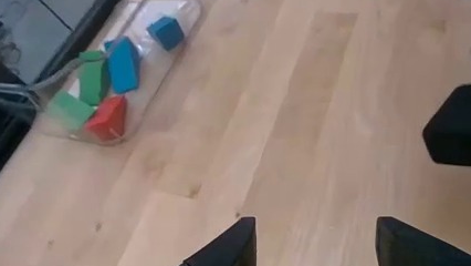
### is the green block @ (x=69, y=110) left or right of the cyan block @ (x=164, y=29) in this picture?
left

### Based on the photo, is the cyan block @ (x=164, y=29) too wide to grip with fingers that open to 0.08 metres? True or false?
false

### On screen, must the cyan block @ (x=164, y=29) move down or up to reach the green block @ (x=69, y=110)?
down

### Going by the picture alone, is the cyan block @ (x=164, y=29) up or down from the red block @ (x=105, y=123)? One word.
up

